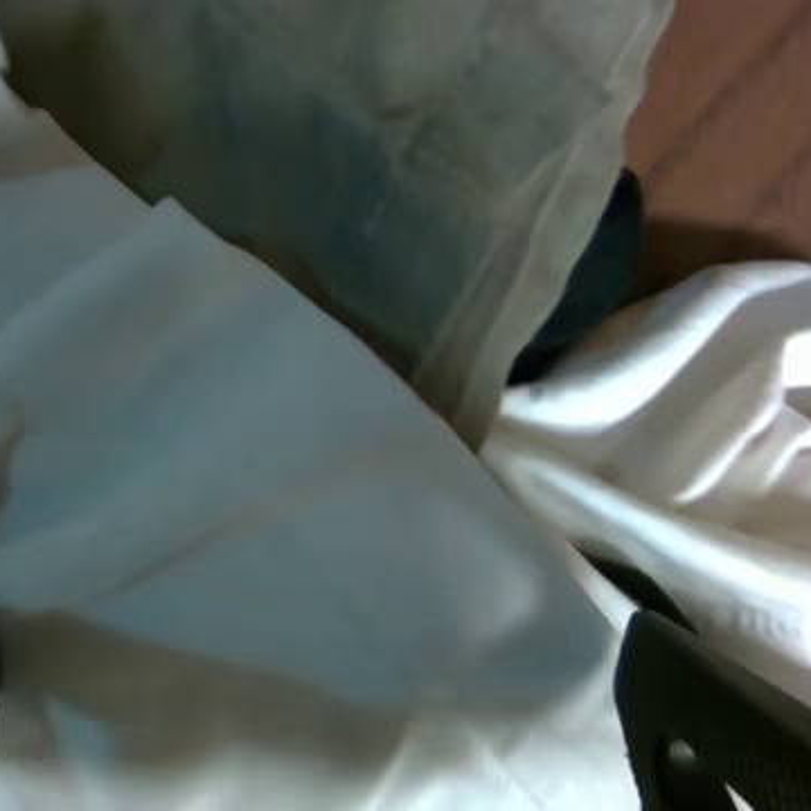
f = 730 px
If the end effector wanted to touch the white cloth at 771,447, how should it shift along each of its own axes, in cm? right 9.1 / up 0.4 / forward 5.4
